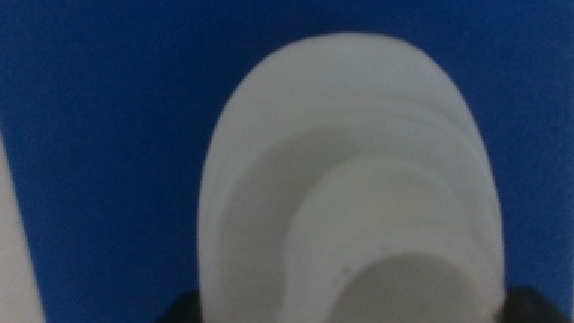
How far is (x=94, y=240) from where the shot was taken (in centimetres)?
14.1

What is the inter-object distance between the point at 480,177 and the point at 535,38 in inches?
1.08

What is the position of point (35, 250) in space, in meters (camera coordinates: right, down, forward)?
(-0.052, 0.019, 0.146)

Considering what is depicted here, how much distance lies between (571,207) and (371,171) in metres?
0.047

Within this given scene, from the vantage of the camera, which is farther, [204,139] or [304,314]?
[204,139]

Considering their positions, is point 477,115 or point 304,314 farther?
point 477,115

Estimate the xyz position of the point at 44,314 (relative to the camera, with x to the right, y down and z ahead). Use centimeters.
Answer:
(-5.2, 3.3, 15.0)

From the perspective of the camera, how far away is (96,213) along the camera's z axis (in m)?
0.139

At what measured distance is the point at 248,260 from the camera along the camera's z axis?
0.118 m

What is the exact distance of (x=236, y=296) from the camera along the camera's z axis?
11.8 centimetres

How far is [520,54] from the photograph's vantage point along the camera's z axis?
124 millimetres

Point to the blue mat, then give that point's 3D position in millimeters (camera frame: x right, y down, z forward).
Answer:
[94, 87], at (-37, -14, 135)

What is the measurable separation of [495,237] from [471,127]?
23 mm

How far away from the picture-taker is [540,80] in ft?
0.410

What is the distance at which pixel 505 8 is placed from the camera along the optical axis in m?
0.122

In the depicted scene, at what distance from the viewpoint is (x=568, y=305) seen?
137 millimetres

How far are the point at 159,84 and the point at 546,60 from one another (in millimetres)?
73
